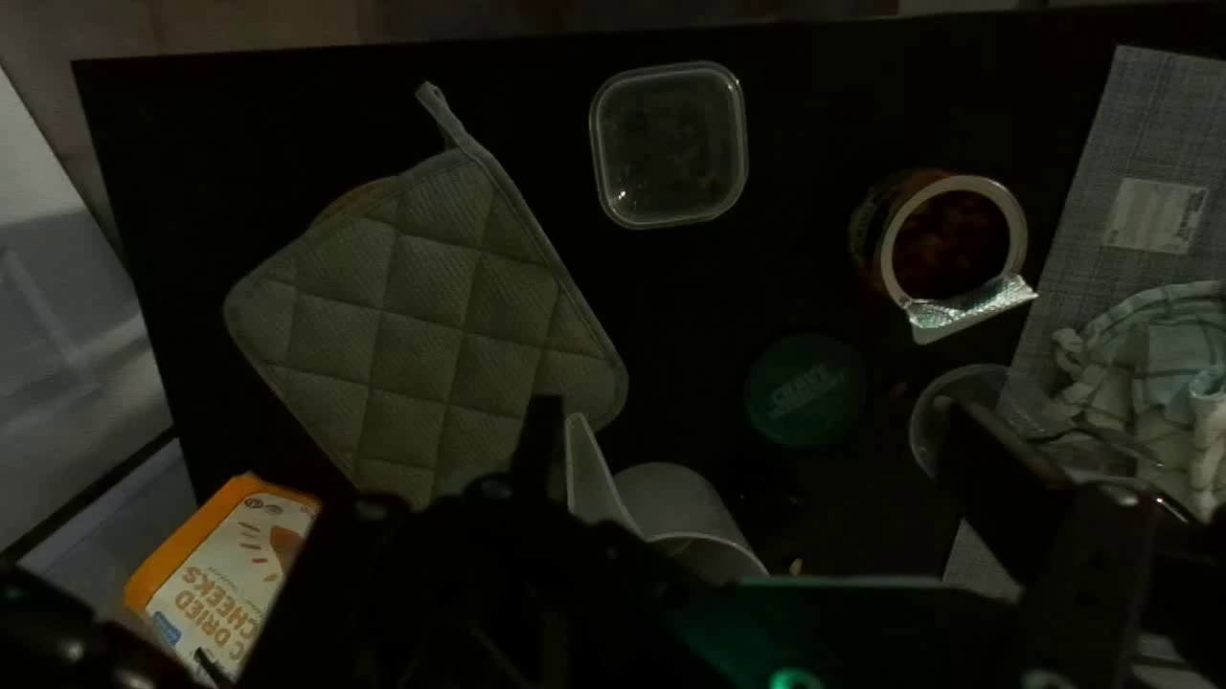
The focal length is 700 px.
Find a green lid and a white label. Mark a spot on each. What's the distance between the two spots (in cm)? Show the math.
Green lid: pixel (806, 374), depth ≈ 49.2 cm
White label: pixel (1160, 207), depth ≈ 46.3 cm
Gap across the image ≈ 25.1 cm
Depth gap = 49.2 − 46.3 = 2.9 cm
Distance = √(gap across the image² + depth gap²) = √(25.1² + 2.9²) = 25.3 cm
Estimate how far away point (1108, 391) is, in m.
0.480
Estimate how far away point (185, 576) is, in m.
0.435
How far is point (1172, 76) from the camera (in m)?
0.436
